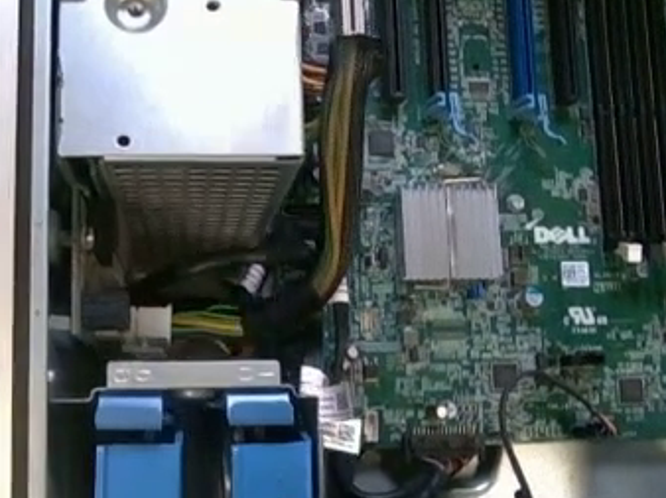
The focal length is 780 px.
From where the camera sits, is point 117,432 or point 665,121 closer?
point 117,432

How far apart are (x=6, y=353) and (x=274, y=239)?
5.39 inches

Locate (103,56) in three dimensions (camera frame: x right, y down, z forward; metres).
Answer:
(-0.058, -0.049, 0.194)

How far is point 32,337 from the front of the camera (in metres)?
0.17

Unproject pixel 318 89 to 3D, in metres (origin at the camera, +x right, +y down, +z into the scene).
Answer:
(-0.007, -0.064, 0.319)

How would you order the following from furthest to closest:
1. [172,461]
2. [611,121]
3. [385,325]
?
[611,121]
[385,325]
[172,461]

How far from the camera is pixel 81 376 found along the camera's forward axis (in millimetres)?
204

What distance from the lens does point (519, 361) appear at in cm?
35.2

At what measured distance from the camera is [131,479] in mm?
184

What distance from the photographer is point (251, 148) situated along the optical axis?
196 mm

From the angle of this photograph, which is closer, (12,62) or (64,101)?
(64,101)

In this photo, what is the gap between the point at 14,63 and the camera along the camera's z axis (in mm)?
357

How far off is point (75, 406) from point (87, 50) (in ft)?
0.30

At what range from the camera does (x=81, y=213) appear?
0.692ft

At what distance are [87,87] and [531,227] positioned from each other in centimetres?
23.1

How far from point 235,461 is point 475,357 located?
7.12 inches

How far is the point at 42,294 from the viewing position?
0.18 meters

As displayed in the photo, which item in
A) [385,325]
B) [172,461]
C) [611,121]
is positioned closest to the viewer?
[172,461]

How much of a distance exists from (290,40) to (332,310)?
0.11m

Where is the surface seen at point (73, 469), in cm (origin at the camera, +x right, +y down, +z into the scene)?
(-6.7, 5.7, 19.0)

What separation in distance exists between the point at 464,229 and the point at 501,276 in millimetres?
28

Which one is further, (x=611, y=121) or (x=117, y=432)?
(x=611, y=121)

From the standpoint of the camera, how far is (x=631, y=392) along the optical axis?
358mm
